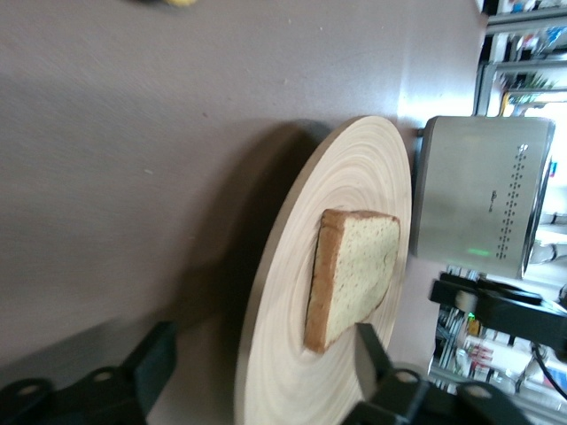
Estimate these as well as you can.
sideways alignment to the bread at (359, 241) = Right by 66 mm
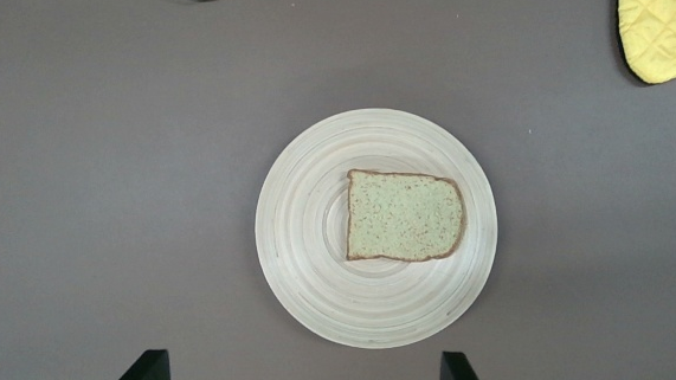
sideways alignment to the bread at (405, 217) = Right by 99 mm
